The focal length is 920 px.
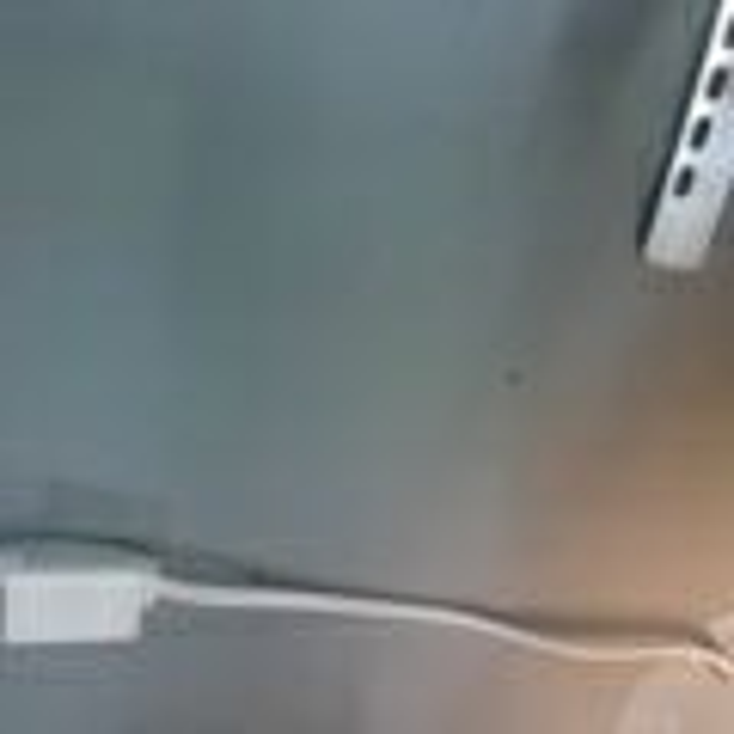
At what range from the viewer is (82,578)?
1.030 feet

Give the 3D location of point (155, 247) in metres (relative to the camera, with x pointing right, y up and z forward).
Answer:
(-0.076, 0.047, 0.293)

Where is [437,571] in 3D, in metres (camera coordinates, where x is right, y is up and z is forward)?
(0.016, -0.068, 0.356)

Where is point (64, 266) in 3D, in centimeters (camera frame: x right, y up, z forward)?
(-10.4, 4.1, 29.3)

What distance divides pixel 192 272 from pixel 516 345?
11.2 centimetres

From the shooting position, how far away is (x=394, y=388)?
0.323 metres

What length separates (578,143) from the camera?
0.294m

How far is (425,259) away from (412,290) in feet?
0.036

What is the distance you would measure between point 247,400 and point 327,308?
0.141ft

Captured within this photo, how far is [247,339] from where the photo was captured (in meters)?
0.309

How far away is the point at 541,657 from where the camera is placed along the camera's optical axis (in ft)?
1.242

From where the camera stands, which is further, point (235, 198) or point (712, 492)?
point (712, 492)

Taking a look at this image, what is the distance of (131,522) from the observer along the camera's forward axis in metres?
0.333

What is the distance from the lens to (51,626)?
31.9 centimetres

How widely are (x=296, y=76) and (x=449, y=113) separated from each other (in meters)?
0.047

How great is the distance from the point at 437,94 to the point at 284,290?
0.078m

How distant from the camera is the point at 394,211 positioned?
0.973ft

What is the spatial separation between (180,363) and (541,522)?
0.480ft

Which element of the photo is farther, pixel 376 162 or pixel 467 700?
pixel 467 700

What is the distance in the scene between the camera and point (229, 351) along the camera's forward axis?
1.019 ft

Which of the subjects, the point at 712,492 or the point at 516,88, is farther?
the point at 712,492
